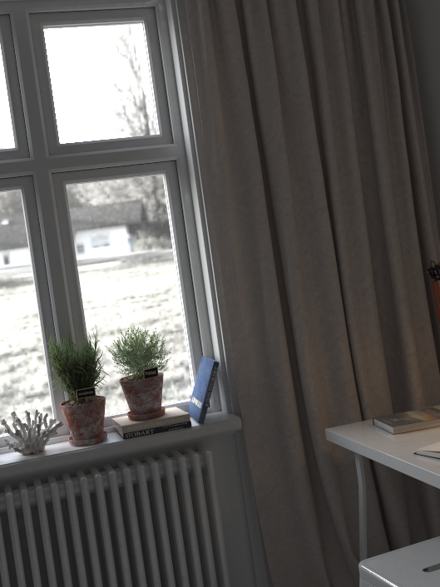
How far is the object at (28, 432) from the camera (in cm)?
243.9
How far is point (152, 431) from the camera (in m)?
2.546
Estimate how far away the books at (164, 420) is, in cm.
255.0
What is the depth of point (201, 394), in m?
2.550
